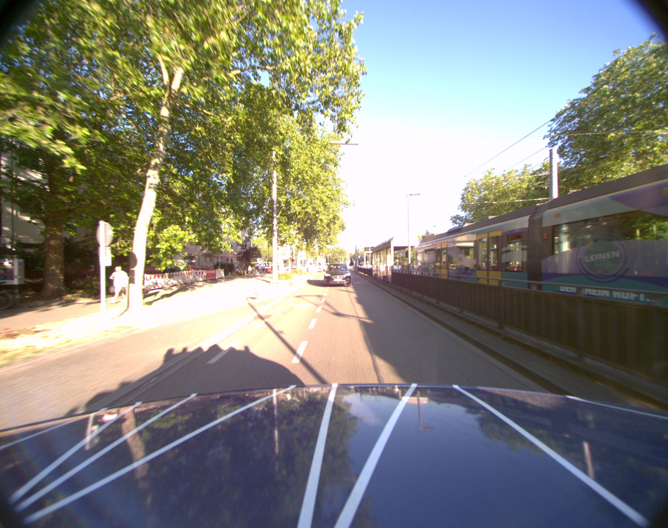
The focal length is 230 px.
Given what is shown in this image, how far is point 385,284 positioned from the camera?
598 inches

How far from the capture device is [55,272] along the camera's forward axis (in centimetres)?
1109

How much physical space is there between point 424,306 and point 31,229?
73.6 ft

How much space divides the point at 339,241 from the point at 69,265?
42490mm

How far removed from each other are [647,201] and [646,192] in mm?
250

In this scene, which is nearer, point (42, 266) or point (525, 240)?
point (525, 240)

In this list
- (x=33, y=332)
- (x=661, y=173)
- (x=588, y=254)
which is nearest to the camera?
(x=661, y=173)

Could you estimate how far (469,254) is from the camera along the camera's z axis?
10159 mm

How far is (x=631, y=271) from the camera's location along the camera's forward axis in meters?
4.49

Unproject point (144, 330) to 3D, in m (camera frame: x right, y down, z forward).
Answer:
(-4.68, 1.58, 5.76)

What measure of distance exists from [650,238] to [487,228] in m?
5.10

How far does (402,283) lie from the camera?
11341mm

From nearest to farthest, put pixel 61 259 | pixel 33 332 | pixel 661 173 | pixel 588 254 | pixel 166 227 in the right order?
1. pixel 661 173
2. pixel 588 254
3. pixel 33 332
4. pixel 166 227
5. pixel 61 259

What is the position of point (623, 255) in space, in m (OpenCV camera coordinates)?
(5.67, -0.21, 4.62)

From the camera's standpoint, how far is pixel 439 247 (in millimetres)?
13268

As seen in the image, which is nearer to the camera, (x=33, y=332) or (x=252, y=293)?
(x=33, y=332)

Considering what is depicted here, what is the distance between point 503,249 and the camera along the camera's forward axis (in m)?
8.25

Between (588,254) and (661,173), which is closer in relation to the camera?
(661,173)

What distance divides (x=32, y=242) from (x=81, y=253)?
584 cm

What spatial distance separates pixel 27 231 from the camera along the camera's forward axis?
13.9 m

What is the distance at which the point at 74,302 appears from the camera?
35.2ft

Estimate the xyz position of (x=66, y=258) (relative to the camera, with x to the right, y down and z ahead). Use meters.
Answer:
(-13.82, -0.41, 12.08)

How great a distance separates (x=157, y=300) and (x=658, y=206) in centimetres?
1665
